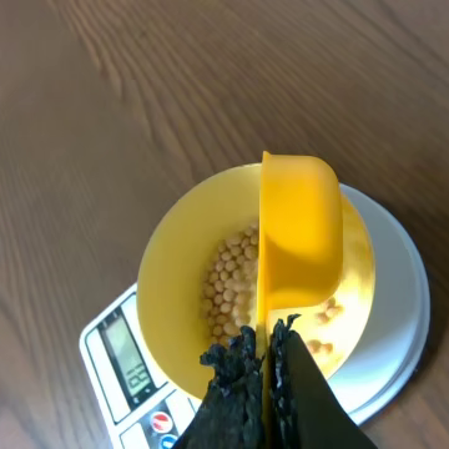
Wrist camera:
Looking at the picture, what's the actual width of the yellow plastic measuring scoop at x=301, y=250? Probably around 3.0cm.
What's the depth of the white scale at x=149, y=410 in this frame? The white scale at x=149, y=410 sits about 24.9cm away.
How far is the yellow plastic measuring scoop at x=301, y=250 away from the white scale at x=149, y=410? Estimated: 17.3cm.
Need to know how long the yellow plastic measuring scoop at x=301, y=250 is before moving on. Approximately 5.7cm.
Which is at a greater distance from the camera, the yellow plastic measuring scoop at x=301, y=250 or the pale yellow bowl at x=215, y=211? I think the pale yellow bowl.
